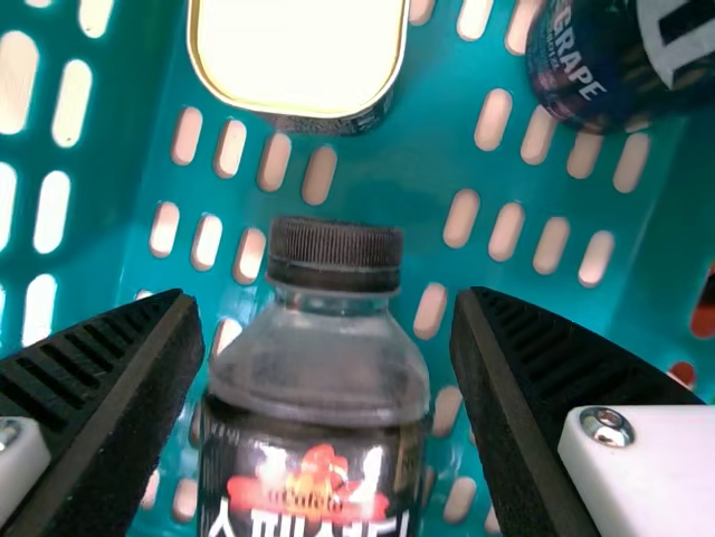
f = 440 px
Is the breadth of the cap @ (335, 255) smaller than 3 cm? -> Yep.
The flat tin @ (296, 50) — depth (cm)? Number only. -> 11.2
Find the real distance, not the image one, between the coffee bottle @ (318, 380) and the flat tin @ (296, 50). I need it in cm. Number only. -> 8.5
